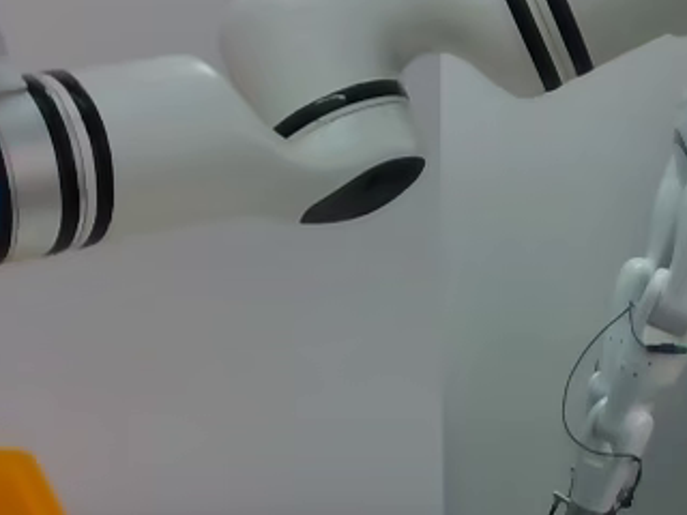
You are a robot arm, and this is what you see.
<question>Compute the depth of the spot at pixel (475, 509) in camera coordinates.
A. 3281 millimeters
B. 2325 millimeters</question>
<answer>B.</answer>
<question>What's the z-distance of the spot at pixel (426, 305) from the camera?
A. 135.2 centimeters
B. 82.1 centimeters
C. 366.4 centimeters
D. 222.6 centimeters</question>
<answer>B.</answer>
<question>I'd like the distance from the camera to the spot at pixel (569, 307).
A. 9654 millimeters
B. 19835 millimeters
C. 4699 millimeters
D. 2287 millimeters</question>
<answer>D.</answer>
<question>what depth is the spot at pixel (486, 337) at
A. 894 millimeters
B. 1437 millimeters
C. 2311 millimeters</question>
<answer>C.</answer>
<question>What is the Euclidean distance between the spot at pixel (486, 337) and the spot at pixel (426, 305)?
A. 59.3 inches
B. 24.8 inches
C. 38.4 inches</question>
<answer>A.</answer>
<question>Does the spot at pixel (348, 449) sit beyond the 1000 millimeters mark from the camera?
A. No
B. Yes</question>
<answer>A.</answer>
